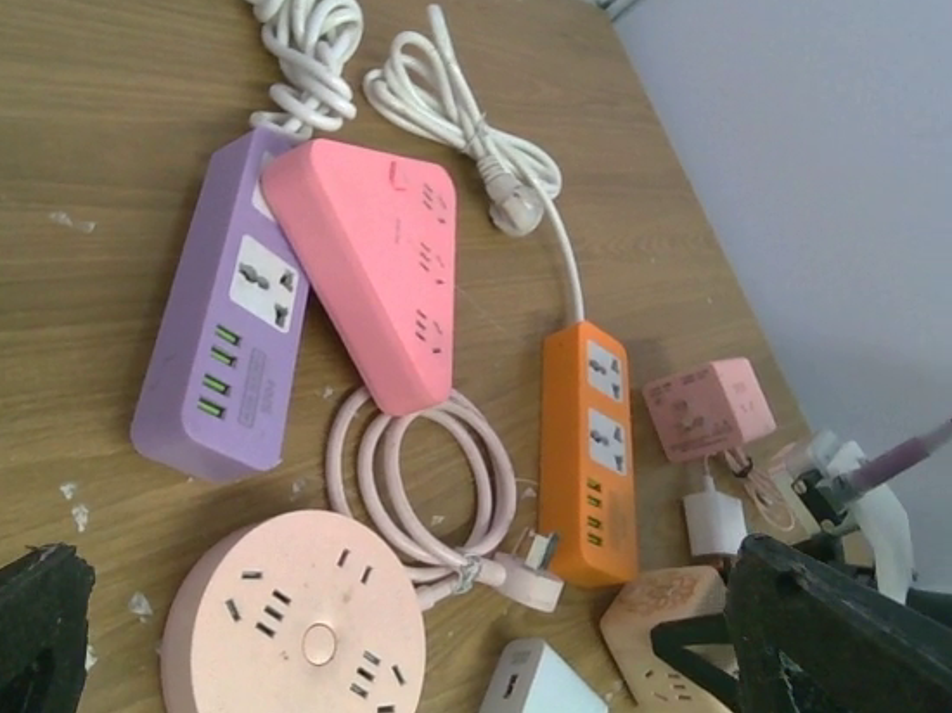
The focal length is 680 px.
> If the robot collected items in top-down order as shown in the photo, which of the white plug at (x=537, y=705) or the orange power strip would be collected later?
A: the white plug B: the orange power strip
A
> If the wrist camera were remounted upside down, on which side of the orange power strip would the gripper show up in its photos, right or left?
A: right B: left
A
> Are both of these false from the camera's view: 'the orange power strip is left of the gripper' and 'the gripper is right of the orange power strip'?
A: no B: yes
B
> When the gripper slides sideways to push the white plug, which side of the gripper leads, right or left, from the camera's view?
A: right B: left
A
